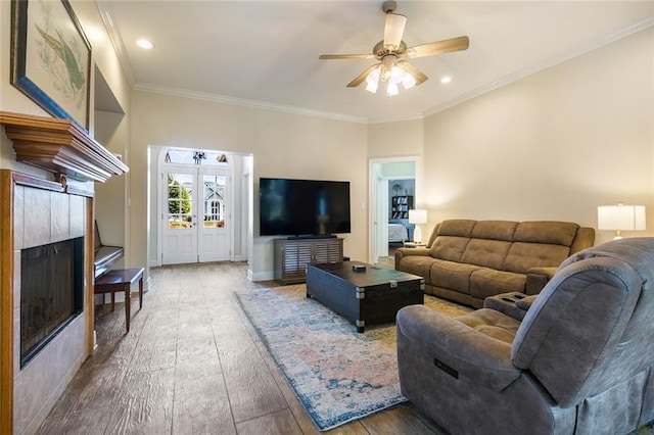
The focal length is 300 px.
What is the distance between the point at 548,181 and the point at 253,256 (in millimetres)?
4301

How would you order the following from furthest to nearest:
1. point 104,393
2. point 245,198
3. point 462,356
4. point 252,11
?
1. point 245,198
2. point 252,11
3. point 104,393
4. point 462,356

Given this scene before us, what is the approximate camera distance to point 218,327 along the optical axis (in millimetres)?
3012

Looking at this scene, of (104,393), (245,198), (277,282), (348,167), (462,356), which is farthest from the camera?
(245,198)

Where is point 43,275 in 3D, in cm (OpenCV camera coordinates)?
(-171, 35, 181)

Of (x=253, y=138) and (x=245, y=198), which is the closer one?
(x=253, y=138)

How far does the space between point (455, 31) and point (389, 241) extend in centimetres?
676

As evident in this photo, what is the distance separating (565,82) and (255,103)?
13.9 feet

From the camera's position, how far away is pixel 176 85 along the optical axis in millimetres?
4297

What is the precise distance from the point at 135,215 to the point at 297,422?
3830 millimetres

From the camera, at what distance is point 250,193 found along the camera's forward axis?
5.05 metres

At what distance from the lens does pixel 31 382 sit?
1.54 m

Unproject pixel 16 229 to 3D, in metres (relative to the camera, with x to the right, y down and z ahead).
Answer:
(-1.45, 0.06, 1.40)

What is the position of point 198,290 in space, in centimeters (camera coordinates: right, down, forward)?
(-189, 108, 442)

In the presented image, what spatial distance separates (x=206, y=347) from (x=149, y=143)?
10.6ft

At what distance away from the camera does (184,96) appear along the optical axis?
4.54 meters

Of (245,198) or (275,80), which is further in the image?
(245,198)

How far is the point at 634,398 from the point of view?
54.4 inches

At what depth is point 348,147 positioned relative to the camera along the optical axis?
578 cm

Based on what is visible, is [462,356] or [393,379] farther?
[393,379]

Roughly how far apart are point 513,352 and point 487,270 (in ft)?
8.64

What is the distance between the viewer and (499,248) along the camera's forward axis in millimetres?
3861

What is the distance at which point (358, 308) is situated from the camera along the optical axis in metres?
2.81
